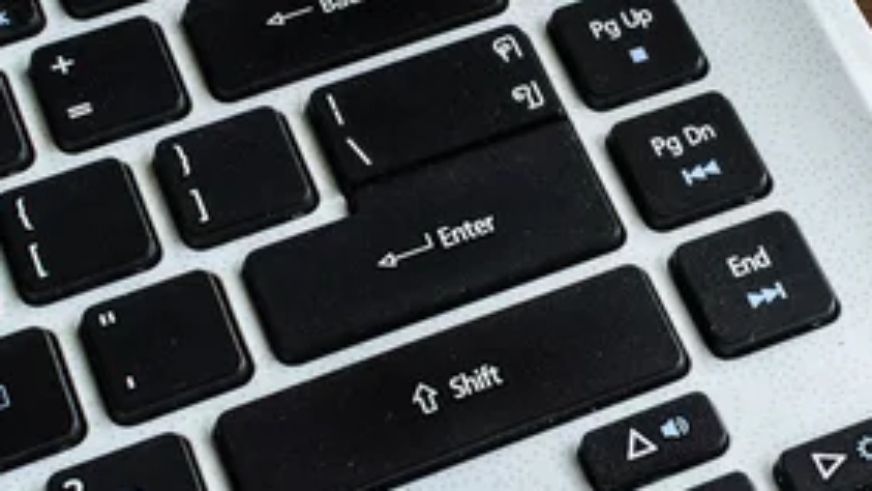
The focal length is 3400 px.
Q1. What is the maximum extent of the arrow key located at (x=653, y=445)?
A1. 1.4 cm

Q2. What's the plus key located at (x=107, y=85)'s width?
A2. 1.5 cm

Q3. How big is the shift key located at (x=448, y=399) along its longest side?
A3. 4.7 cm

Q4. What size is the enter key located at (x=436, y=243) along its longest edge?
A4. 3.9 cm

